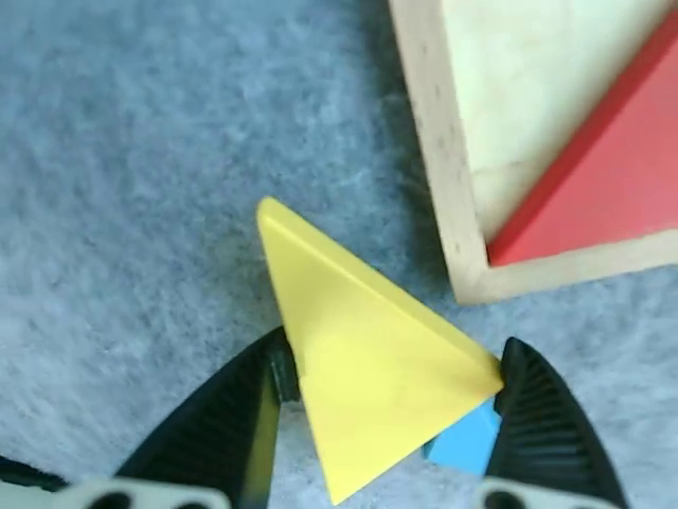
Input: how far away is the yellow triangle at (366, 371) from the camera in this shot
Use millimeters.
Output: Around 111 millimeters.
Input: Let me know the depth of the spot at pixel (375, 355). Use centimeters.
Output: Around 10.8 centimeters.
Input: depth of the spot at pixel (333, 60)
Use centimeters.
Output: Around 10.5 centimeters.
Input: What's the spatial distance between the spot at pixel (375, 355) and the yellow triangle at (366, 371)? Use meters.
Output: Around 0.005 meters.
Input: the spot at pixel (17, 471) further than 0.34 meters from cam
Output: No.
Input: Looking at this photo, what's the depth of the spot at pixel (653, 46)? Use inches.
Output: Around 3.7 inches.
